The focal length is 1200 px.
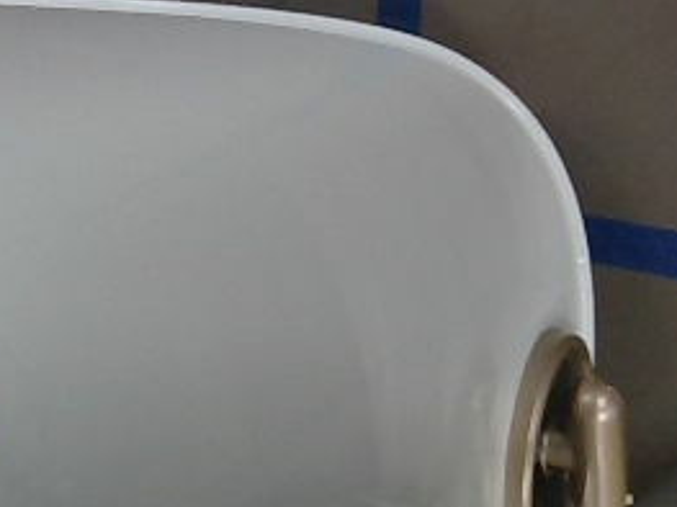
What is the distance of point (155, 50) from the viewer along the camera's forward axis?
0.600 feet

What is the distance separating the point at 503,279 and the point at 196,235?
67 millimetres

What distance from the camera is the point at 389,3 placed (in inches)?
9.62

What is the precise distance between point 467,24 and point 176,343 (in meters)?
0.128

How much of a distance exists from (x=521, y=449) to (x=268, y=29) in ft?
0.275

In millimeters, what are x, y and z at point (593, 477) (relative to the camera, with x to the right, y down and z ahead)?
(42, 37, 198)

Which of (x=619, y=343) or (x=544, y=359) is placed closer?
(x=544, y=359)

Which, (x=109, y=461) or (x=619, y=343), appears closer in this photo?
(x=109, y=461)

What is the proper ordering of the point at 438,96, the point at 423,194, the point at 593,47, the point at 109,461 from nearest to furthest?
the point at 109,461 → the point at 423,194 → the point at 438,96 → the point at 593,47

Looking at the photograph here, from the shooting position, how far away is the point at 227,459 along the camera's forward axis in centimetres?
13.1

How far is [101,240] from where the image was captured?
13.2 centimetres

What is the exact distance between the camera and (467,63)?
0.226 metres

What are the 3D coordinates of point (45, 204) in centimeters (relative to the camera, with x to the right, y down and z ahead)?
(-3.2, -0.5, 13.1)

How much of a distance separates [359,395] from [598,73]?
0.104 metres

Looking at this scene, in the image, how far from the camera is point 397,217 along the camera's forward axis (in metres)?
0.171

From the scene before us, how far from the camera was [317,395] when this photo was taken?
0.478 ft

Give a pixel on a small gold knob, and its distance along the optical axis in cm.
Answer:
[585, 446], 19.7 cm

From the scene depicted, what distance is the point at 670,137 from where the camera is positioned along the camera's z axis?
0.742 feet
